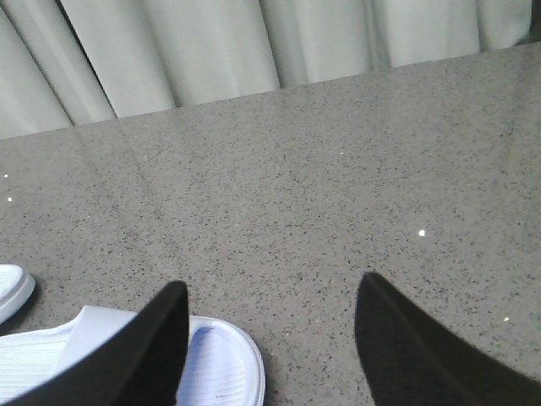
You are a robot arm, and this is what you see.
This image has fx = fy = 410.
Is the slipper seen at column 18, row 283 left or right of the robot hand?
left

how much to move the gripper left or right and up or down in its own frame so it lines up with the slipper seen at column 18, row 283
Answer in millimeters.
223 left, then 132 down

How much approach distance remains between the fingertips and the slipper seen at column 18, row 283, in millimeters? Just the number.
221

